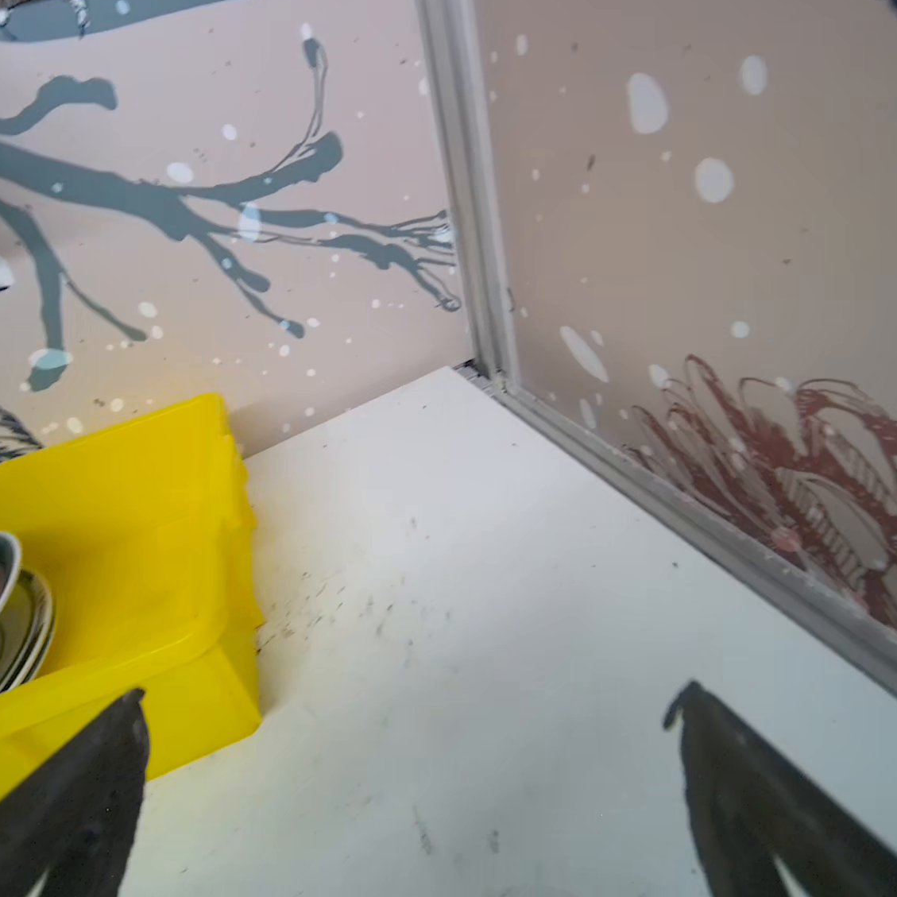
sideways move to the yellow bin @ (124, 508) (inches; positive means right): -9.8
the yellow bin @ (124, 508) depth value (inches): 17.9
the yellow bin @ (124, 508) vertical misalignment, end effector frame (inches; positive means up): -7.2
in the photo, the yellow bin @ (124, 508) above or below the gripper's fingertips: above
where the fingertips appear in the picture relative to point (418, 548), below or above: below
